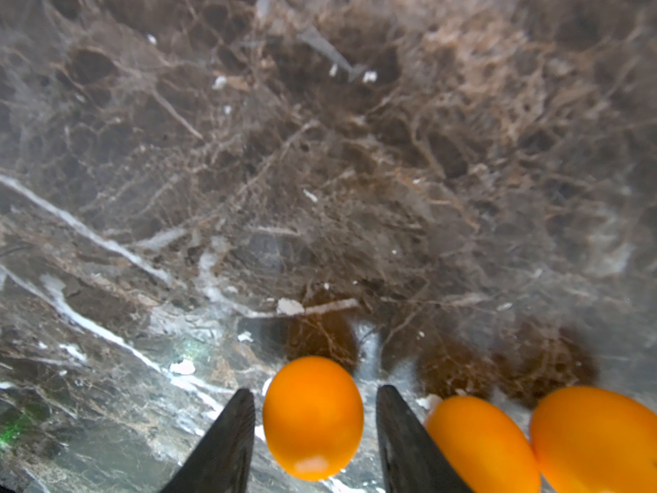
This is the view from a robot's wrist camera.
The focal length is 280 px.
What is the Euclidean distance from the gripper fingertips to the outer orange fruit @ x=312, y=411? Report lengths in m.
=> 0.016
